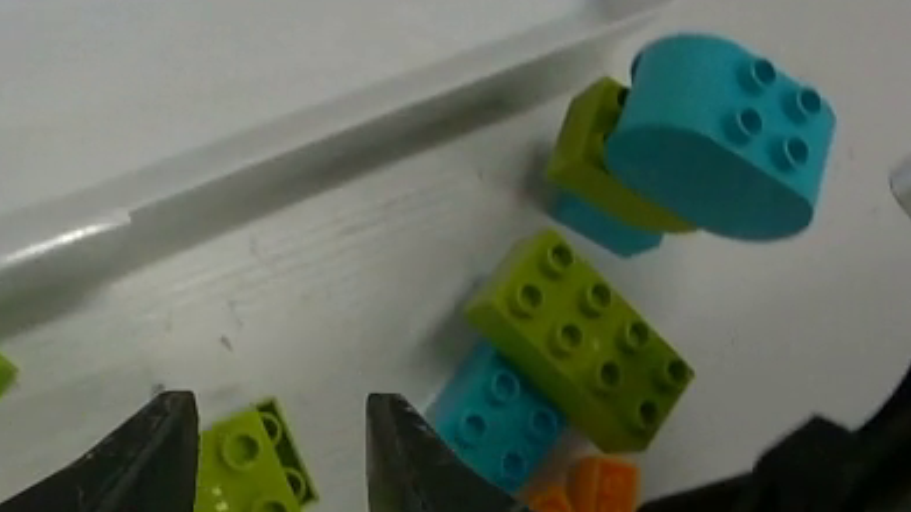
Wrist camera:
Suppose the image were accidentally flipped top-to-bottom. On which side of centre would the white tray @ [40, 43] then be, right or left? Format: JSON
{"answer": "left"}
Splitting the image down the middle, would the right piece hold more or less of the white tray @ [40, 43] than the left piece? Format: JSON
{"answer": "less"}
